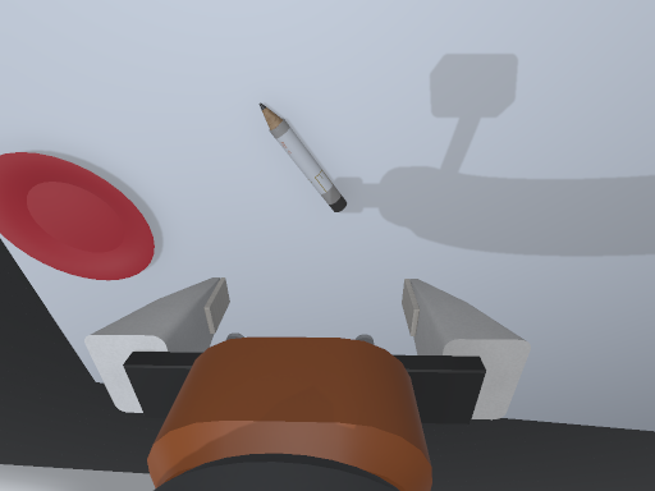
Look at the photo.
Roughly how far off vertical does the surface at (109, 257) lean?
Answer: Approx. 69 degrees
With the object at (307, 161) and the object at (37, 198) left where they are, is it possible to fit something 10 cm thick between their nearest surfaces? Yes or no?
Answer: Yes
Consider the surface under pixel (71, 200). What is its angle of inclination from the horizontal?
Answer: Approx. 0 degrees
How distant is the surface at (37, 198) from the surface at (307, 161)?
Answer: Approx. 31 cm
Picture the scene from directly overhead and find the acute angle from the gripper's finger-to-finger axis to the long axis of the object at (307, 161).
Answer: Approx. 57 degrees
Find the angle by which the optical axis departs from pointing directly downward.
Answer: Approx. 41 degrees
